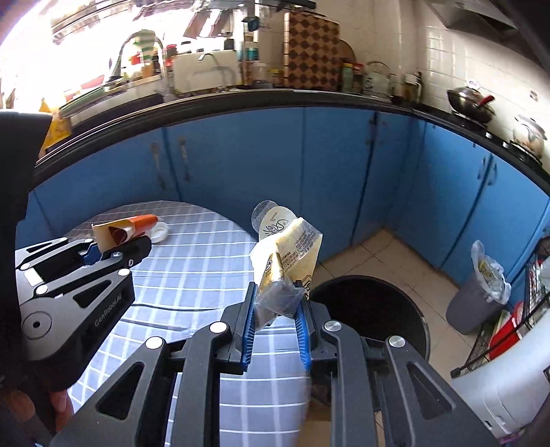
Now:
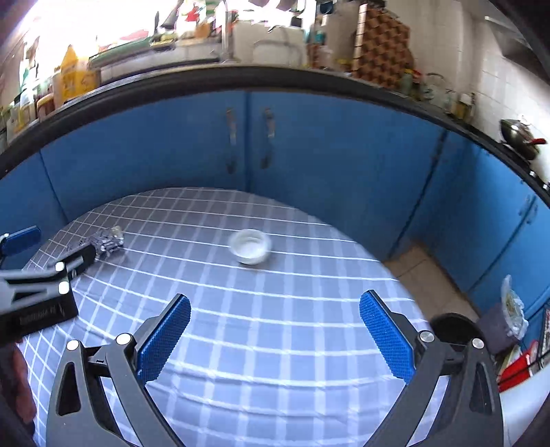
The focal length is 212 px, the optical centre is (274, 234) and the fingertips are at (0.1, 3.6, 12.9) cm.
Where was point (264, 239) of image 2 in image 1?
[167, 227]
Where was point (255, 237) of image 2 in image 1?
[161, 227]
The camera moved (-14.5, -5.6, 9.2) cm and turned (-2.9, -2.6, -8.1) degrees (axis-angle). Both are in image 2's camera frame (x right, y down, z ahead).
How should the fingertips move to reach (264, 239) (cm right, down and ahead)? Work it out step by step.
Same point in image 1: (167, 227)
Lens distortion: too large to triangulate
Depth: about 22.0 cm
Right of the camera = (x - centre x) * depth / focal length = (264 - 274) * 22.0 / 212 = -1.0 cm
Down from the camera = (y - centre y) * depth / focal length = (239 - 234) * 22.0 / 212 = 0.5 cm
Offset = (right, down, depth) - fingertips = (-1.0, 0.5, 22.0) - (0.1, 3.6, 12.9) = (-1.1, -3.1, 9.1) cm
Is that point where the fingertips would close? no
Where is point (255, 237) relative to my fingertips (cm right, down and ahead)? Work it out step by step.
Same point in image 1: (161, 227)
Lens distortion: too large to triangulate
Depth: about 22.4 cm
Right of the camera = (x - centre x) * depth / focal length = (255 - 274) * 22.4 / 212 = -2.0 cm
Down from the camera = (y - centre y) * depth / focal length = (237 - 234) * 22.4 / 212 = 0.3 cm
Offset = (right, down, depth) - fingertips = (-2.0, 0.3, 22.4) - (0.1, 3.6, 12.9) = (-2.1, -3.3, 9.5) cm
Is that point where the fingertips would close? no
